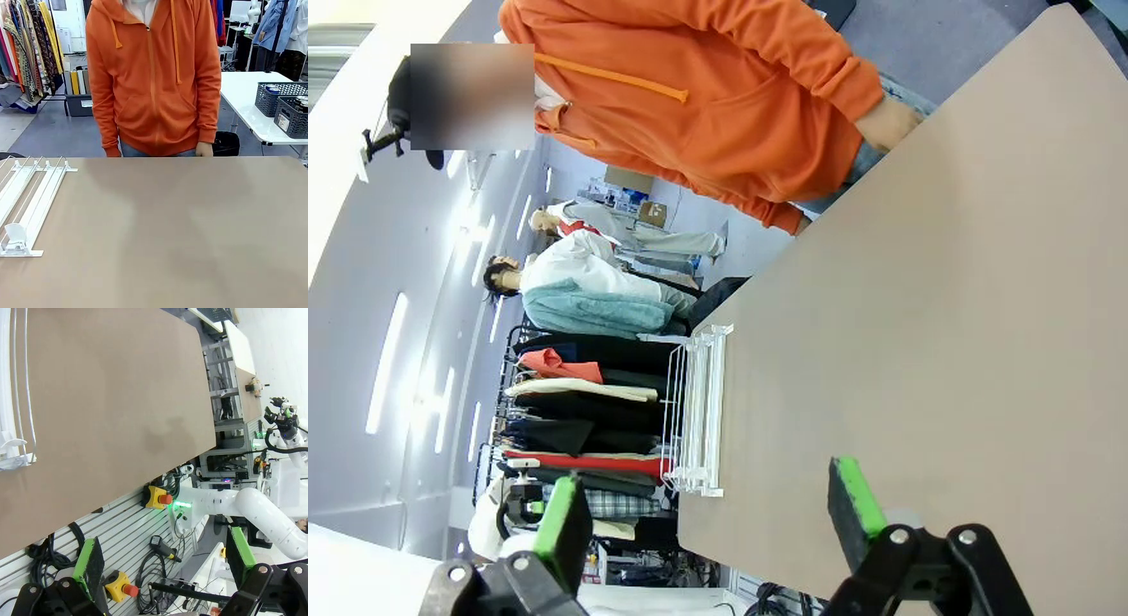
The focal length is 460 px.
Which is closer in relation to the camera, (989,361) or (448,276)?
(989,361)

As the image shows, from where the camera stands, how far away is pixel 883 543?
102mm

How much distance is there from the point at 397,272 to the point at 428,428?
1485 millimetres

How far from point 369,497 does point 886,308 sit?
368.9 centimetres

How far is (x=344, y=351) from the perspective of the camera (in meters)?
2.335

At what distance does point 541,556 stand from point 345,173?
10.290 feet

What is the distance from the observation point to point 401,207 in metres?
2.832

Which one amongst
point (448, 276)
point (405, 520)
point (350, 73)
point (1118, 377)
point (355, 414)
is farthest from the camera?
point (448, 276)

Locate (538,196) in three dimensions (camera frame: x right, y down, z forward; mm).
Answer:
(-2301, -1526, 5470)

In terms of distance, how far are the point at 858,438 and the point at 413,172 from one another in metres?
3.687

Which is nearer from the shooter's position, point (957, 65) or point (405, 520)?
point (957, 65)

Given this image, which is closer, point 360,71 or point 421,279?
point 360,71

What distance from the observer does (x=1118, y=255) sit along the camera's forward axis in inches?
10.68

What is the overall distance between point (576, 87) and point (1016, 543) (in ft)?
2.670

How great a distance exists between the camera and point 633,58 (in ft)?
1.996

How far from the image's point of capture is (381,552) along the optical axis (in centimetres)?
163.9

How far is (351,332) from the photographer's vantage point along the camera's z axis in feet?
7.923

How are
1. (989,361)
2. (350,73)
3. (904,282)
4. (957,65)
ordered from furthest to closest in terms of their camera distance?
(350,73)
(957,65)
(904,282)
(989,361)

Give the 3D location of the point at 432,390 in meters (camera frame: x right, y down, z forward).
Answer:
(-2.568, 0.660, 3.586)

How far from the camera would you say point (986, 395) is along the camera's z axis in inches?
15.36

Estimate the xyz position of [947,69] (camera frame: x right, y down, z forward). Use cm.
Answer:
(90.1, -98.1, 149.6)

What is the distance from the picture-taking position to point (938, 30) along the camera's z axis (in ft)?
5.062

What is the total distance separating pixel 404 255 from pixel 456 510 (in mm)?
2666
